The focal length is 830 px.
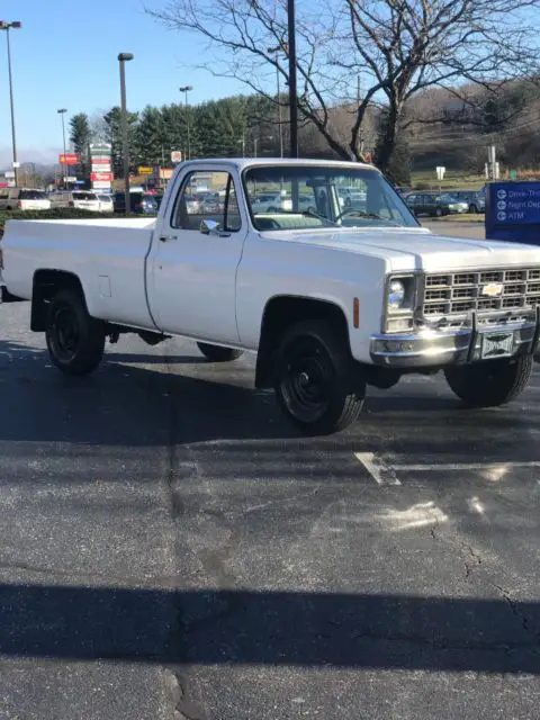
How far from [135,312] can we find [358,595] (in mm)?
4356

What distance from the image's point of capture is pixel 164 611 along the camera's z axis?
3.70 meters

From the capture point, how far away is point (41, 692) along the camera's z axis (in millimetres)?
3094

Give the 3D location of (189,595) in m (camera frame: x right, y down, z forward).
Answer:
(-0.37, 1.09, 3.85)

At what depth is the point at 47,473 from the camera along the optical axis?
563 cm

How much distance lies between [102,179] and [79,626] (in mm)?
60978

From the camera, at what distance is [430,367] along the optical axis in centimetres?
571

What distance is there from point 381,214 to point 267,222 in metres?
1.21

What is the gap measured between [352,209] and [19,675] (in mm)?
4998

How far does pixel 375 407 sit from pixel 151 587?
378 cm

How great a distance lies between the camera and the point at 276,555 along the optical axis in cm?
429

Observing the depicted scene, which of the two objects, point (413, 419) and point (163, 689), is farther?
point (413, 419)

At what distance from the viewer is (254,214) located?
6.62 metres

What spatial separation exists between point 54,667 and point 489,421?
179 inches

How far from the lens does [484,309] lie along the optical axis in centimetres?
597

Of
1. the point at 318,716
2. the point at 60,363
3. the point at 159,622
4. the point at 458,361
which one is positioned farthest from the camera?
the point at 60,363

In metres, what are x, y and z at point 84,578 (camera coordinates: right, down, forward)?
(-0.90, 1.06, 4.03)

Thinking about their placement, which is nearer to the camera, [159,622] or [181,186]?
[159,622]

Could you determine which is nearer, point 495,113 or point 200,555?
point 200,555

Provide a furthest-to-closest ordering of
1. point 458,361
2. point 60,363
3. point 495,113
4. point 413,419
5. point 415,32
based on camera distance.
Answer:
point 495,113
point 415,32
point 60,363
point 413,419
point 458,361

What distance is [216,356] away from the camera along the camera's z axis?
9.33 metres

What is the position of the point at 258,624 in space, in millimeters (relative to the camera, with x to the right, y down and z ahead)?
(-51, 1139, 3578)

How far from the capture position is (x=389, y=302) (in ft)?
17.8
